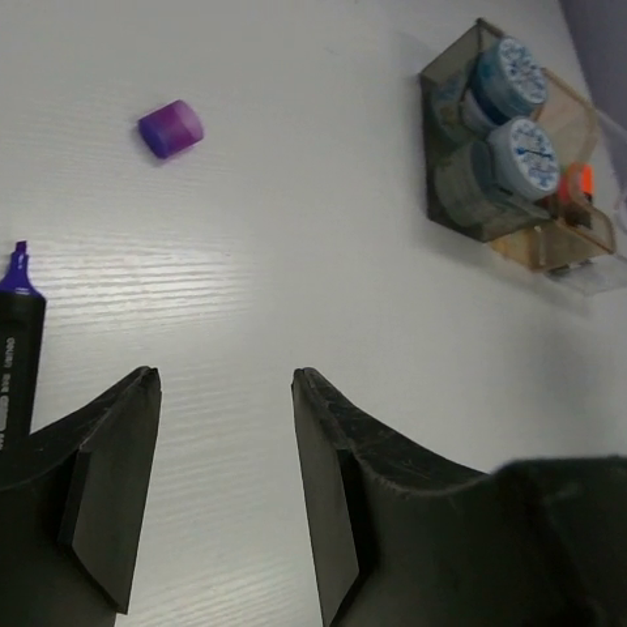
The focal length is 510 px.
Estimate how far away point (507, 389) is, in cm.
40.8
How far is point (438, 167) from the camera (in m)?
0.41
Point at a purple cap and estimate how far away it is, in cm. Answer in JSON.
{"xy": [170, 129], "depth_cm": 28.4}
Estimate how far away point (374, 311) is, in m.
0.35
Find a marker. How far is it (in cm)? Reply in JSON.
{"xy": [11, 312], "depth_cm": 21.7}
